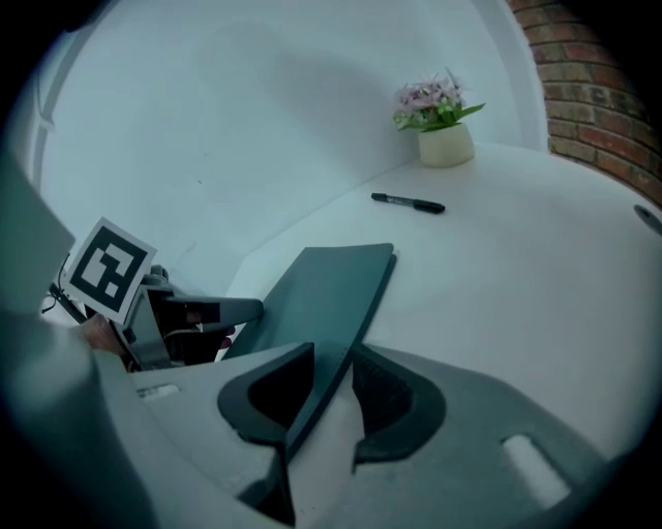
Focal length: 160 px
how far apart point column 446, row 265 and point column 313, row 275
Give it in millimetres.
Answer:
Approximately 139 millimeters
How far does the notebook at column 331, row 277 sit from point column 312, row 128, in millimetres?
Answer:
Approximately 372 millimeters
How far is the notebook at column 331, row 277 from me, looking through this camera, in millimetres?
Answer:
Approximately 167 millimeters
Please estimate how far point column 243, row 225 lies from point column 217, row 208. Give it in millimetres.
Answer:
Approximately 93 millimeters
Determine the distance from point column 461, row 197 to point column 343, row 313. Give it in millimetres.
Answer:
Approximately 221 millimeters
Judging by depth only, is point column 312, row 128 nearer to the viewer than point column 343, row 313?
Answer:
No
